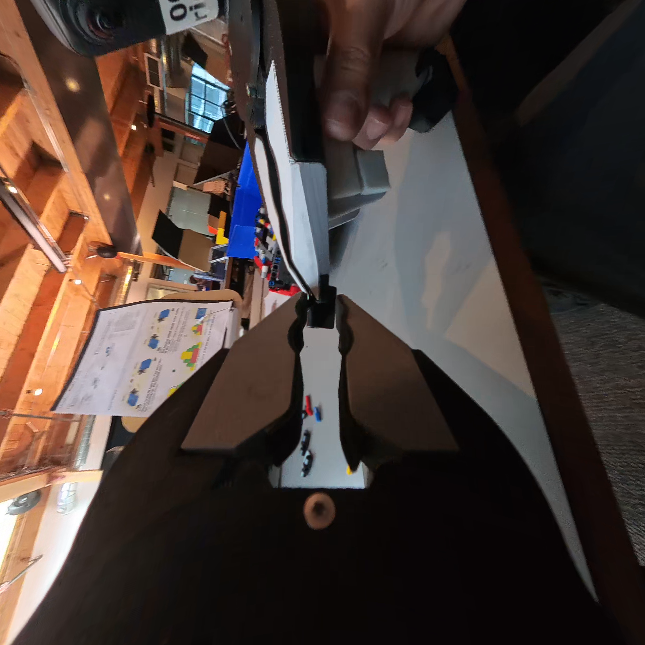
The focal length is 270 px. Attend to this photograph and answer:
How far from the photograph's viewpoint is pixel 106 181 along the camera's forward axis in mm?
4678

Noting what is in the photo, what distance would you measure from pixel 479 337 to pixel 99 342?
0.89 metres

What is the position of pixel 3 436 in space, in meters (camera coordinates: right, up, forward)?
(-4.442, -1.590, 3.773)

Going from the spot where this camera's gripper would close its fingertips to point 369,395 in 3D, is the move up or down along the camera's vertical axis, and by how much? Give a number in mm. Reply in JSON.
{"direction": "down", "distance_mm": 36}

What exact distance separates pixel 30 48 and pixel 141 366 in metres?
4.72

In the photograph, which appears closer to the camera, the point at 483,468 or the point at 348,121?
the point at 483,468

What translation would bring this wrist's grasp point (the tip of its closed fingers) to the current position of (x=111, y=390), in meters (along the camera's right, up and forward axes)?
(-0.483, -0.170, 0.468)

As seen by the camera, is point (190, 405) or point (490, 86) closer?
point (190, 405)

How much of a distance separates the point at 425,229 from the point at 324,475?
9.30 inches

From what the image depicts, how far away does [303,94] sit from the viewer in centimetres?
10.6

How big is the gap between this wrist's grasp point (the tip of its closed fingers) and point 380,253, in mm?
103

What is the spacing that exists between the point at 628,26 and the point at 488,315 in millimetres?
180

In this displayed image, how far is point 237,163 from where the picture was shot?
3.032 feet

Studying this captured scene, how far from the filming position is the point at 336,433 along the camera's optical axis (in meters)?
0.25

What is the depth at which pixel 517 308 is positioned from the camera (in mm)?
123

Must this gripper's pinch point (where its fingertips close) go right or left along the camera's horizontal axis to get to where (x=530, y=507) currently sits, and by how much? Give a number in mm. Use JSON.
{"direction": "right", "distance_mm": 42}

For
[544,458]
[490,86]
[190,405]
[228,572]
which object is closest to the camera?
[228,572]

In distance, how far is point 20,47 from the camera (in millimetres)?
2973

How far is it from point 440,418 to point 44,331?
6.23 meters

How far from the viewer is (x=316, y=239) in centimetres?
12.9

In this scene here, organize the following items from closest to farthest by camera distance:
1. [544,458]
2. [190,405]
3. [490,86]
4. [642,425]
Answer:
[190,405]
[544,458]
[490,86]
[642,425]

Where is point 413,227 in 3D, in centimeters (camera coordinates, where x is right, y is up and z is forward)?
(6.6, 6.9, 19.7)

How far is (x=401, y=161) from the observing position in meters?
0.22

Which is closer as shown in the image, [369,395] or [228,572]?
[228,572]

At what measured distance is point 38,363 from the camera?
4.56 metres

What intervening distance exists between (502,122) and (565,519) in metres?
0.25

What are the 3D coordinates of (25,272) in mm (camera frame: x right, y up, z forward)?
(-4393, 737, 3996)
